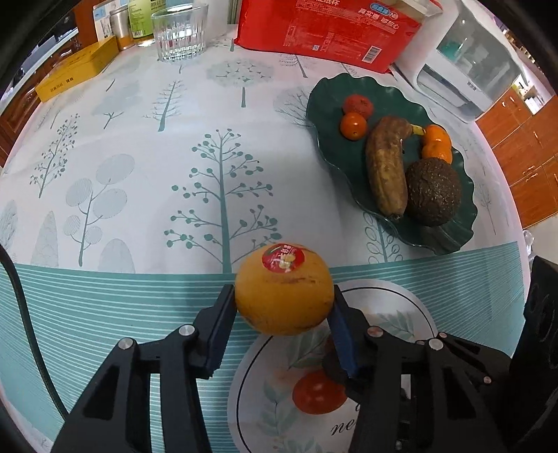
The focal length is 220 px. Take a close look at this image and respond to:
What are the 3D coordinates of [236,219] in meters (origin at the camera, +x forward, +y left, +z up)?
(0.154, 0.030, 0.012)

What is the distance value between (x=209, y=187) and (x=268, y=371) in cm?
14.1

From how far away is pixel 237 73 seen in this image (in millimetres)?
209

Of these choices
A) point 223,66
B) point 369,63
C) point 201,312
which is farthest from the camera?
point 369,63

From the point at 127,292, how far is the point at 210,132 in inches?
5.99

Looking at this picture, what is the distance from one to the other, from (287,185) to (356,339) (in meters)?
0.128

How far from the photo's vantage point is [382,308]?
153 millimetres

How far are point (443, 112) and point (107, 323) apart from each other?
621 millimetres

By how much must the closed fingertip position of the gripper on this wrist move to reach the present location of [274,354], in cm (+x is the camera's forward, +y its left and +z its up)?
(0.0, 0.2, -4.6)

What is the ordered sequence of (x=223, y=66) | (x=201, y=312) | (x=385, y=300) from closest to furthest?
1. (x=201, y=312)
2. (x=385, y=300)
3. (x=223, y=66)

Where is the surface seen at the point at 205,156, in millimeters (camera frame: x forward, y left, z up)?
(165, 61, 67)

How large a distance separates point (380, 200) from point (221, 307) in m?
0.131

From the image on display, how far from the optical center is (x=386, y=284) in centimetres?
16.0

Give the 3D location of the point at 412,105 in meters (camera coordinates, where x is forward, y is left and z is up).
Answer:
(0.226, -0.197, 0.192)

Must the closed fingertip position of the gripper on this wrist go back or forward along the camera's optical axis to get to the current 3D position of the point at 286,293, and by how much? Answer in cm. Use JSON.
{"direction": "back", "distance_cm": 3.8}

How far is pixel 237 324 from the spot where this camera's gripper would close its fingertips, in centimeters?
3.6

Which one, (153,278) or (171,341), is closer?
(171,341)

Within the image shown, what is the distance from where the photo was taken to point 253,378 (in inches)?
4.82

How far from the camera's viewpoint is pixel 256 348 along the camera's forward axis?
5.10 inches

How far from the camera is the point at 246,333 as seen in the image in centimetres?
13.2

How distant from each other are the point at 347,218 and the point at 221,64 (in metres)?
0.259

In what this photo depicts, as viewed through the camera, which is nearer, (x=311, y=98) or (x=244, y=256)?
(x=244, y=256)

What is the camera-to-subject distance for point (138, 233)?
0.137 metres

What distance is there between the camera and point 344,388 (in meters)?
0.106

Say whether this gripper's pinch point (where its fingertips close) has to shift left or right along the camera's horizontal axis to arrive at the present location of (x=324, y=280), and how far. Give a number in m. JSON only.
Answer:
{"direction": "right", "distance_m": 0.023}

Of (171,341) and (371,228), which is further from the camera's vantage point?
(371,228)

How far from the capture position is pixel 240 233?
0.496 feet
